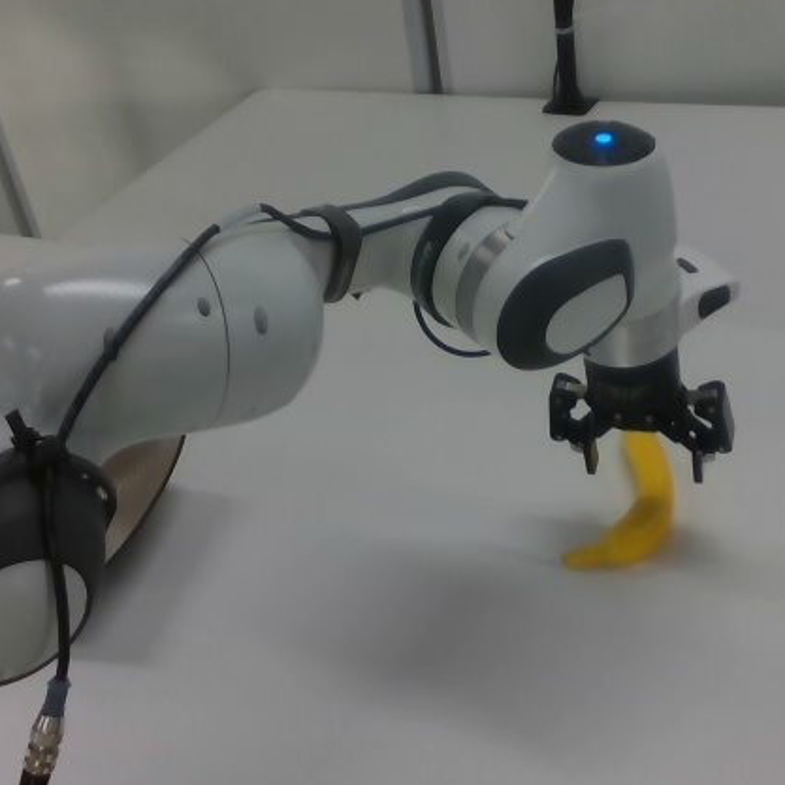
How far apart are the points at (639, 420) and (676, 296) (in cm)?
14.4
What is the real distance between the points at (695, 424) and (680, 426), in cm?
1.6
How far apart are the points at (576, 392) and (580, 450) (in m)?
0.071
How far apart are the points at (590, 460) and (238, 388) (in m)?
0.465
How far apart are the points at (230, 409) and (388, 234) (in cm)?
22.9
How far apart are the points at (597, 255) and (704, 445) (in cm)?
26.6
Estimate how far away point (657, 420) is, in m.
0.918
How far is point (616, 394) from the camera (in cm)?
88.5
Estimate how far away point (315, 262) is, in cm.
74.7
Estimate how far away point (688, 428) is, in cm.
93.7
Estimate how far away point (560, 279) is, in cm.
73.6
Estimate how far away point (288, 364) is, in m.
0.619
